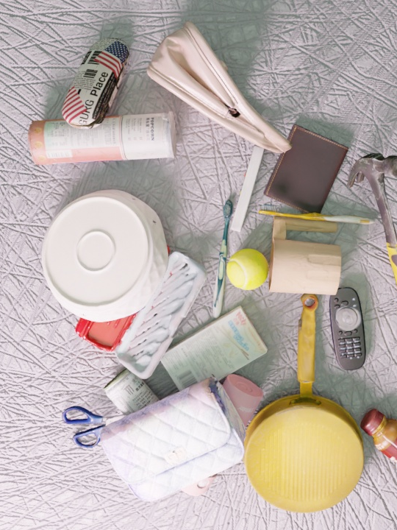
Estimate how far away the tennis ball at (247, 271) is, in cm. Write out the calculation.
Edge pixels: (226, 269), (268, 269)
Actual span across the line of sight ≈ 6.6 cm
Span in pixels = 268 - 226 = 42 px
Focal length ≈ 670 px
Depth = focal length × actual span / span in pixels = 670 × 6.6 / 42 = 105.3 cm
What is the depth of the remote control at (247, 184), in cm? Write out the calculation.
Edge pixels: (260, 147), (234, 232)
Actual span across the line of sight ≈ 13.7 cm
Span in pixels = √((260 - 234)² + (232 - 147)²) = 89 px
Depth = focal length × actual span / span in pixels = 670 × 13.7 / 89 = 103.1 cm
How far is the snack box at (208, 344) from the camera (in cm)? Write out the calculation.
Edge pixels: (172, 379), (255, 328)
Actual span across the line of sight ≈ 15.8 cm
Span in pixels = √((255 - 172)² + (379 - 328)²) = 97 px
Depth = focal length × actual span / span in pixels = 670 × 15.8 / 97 = 109.1 cm
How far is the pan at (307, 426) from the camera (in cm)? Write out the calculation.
Edge pixels: (301, 296), (360, 478)
Actual span across the line of sight ≈ 30.5 cm
Span in pixels = √((360 - 301)² + (478 - 296)²) = 191 px
Depth = focal length × actual span / span in pixels = 670 × 30.5 / 191 = 107.0 cm
